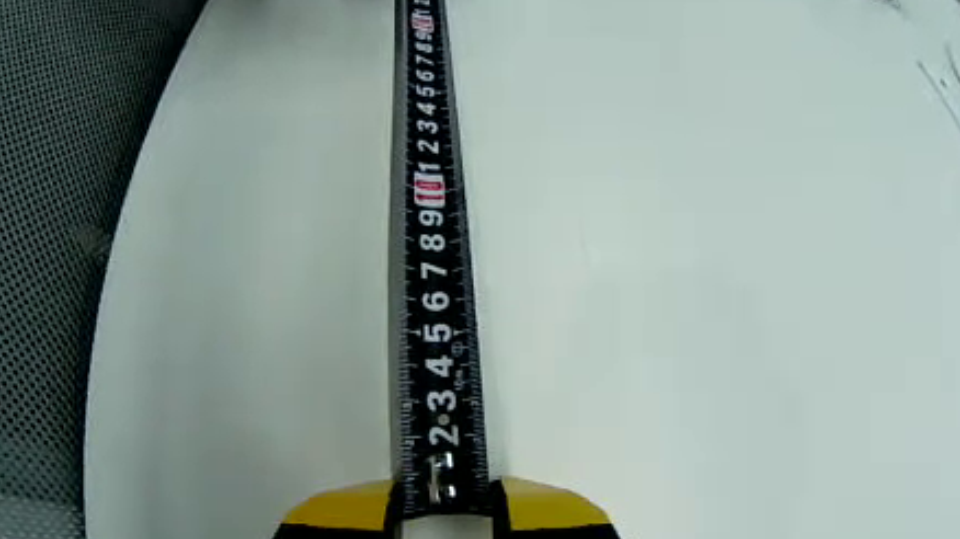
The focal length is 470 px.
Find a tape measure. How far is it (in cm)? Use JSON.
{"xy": [441, 443], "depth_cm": 12.1}
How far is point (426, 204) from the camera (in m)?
0.153
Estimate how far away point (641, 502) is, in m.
0.119
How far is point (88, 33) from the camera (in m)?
0.188
